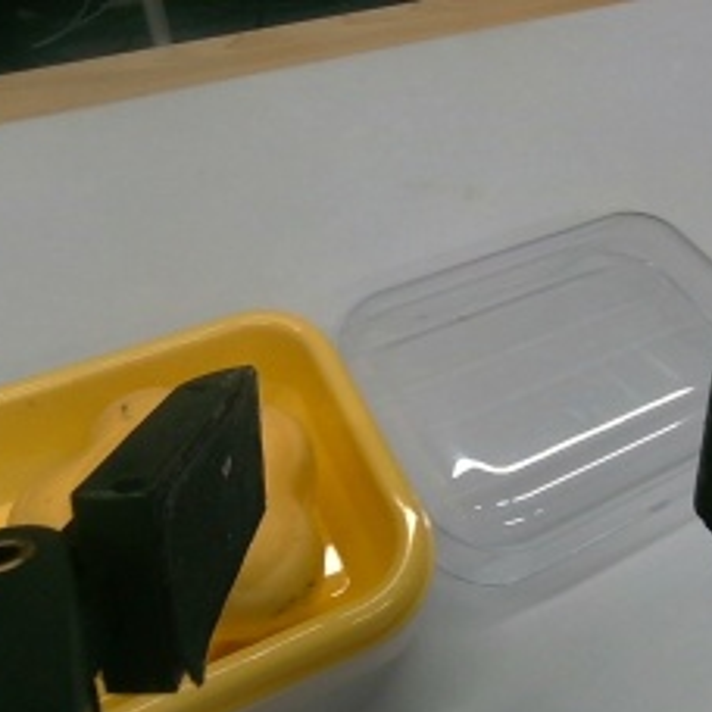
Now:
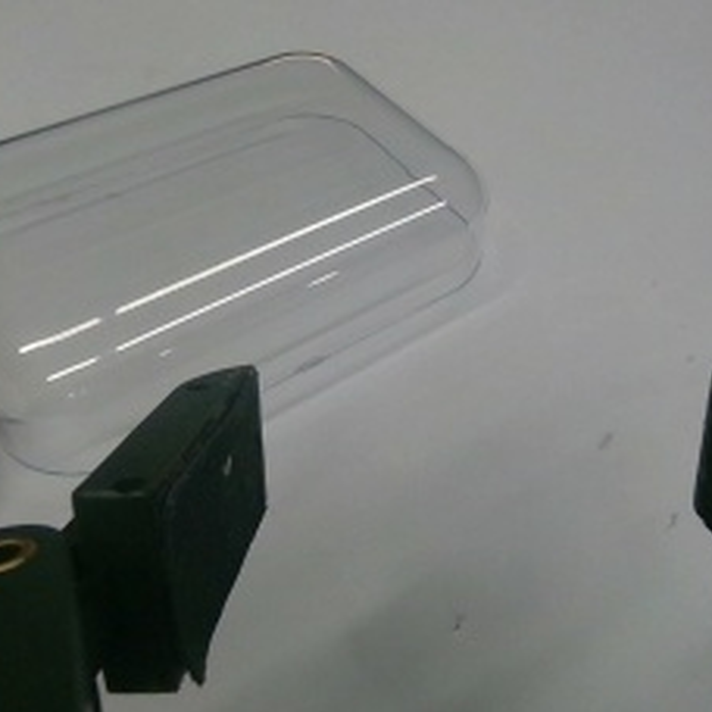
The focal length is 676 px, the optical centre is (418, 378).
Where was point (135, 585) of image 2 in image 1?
on the gripper
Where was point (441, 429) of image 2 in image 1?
out of view
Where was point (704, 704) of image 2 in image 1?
out of view
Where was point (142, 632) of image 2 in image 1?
on the gripper
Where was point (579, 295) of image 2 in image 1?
out of view
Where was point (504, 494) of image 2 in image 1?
out of view
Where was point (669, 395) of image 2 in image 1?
out of view
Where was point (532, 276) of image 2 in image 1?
out of view
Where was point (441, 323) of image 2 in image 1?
out of view
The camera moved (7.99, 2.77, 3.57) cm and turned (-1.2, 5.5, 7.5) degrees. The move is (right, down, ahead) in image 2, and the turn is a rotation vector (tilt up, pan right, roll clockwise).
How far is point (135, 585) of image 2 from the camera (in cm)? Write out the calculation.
Same point in image 1: it moves with the camera, so can't triangulate
Depth ≈ 6.6 cm
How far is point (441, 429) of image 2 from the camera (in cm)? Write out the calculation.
Same point in image 1: out of view, so can't triangulate
Depth ≈ 15.5 cm
